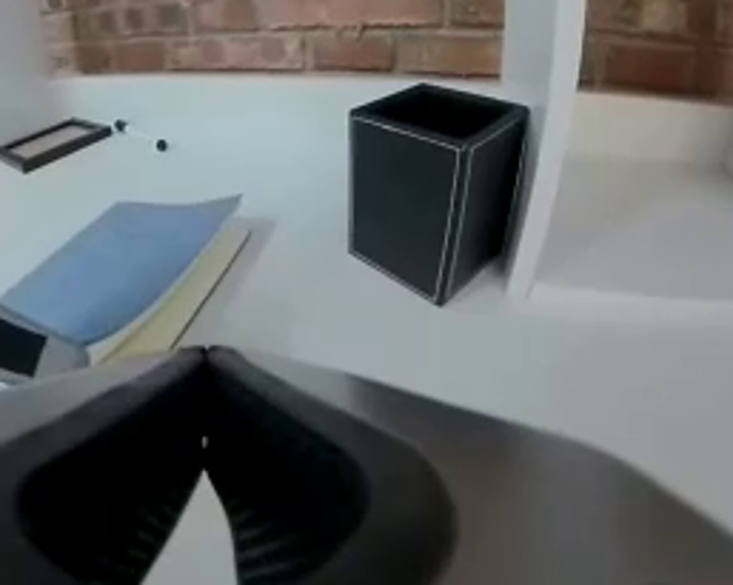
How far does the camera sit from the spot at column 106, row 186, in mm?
Around 411 mm.

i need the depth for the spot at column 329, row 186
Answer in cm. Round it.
It's roughly 43 cm from the lens.

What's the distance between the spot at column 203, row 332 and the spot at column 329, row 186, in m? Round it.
Estimated: 0.22 m.

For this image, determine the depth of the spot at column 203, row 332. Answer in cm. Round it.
I'd say 28 cm.

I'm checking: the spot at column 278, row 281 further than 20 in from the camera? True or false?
false

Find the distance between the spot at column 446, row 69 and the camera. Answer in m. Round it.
Looks like 0.51 m.

